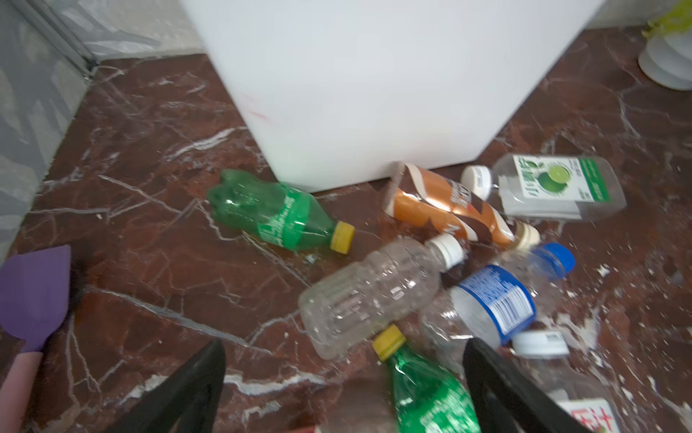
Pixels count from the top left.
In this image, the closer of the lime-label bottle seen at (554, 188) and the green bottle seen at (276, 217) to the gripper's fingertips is the green bottle.
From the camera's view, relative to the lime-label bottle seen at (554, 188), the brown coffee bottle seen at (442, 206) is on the left.
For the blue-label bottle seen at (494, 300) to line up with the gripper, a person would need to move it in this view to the left.
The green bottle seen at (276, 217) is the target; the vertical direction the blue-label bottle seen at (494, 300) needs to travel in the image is up.
